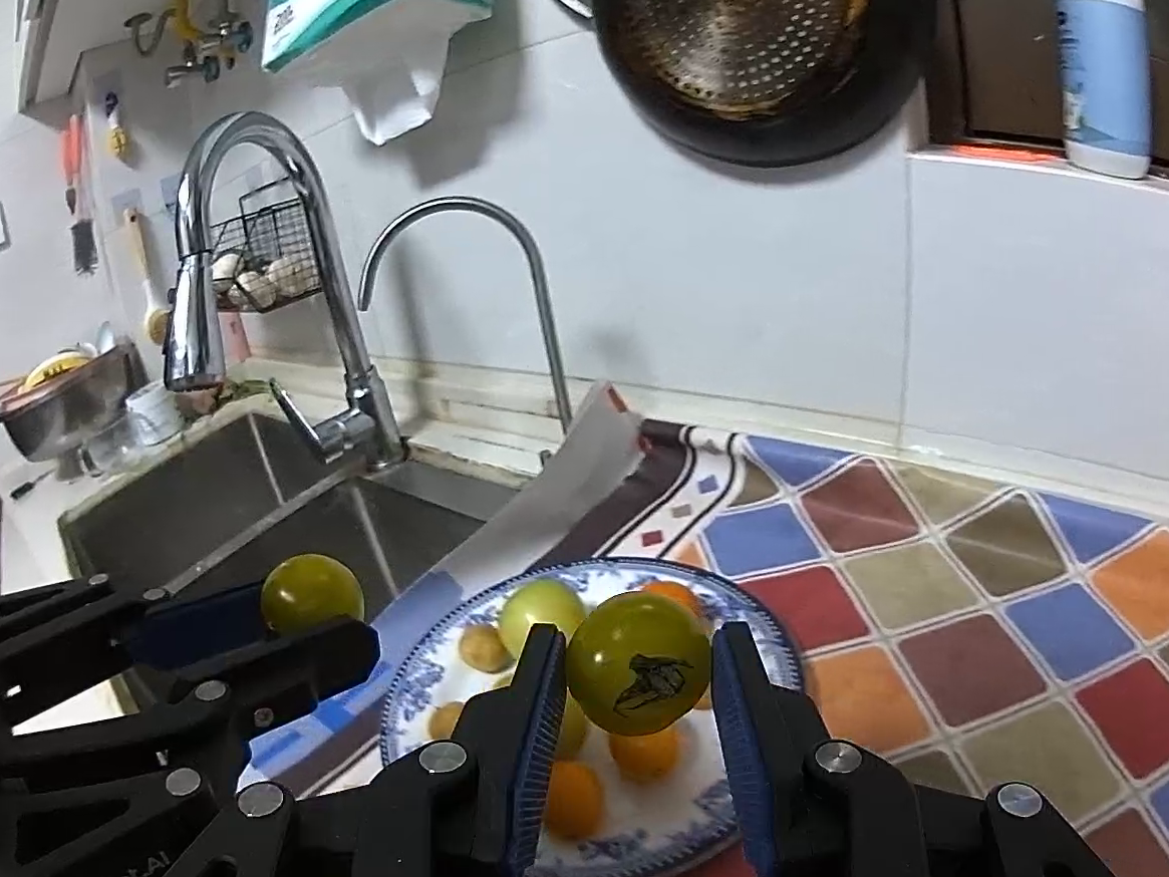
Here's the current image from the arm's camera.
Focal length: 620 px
**distance from camera to the large yellow-green fruit at pixel (642, 654)?**
0.116 m

**distance from camera to the blue-and-white plate?**
0.233 m

**distance from camera to the orange at pixel (576, 800)?**
0.233 m

**the large yellow-green fruit at pixel (642, 654), width**
0.029 m

**How much is the distance from the large yellow-green fruit at pixel (642, 654) to the blue-and-white plate at pixel (659, 827)?**
0.165 m

